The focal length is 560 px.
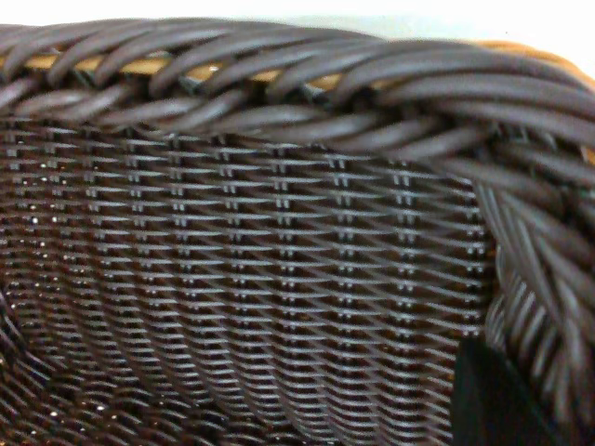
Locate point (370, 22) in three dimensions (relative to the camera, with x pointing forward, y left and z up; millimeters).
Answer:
(249, -34, 90)

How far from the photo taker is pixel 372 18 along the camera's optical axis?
0.248 metres

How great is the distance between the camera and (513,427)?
88mm

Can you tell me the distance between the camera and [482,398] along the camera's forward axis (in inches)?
3.85

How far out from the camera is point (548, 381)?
10.2 centimetres

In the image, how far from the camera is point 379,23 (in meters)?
0.247

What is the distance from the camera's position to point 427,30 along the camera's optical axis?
0.781 ft

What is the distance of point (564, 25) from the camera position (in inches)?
8.46

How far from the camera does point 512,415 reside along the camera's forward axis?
0.092 metres

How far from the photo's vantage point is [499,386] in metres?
0.101
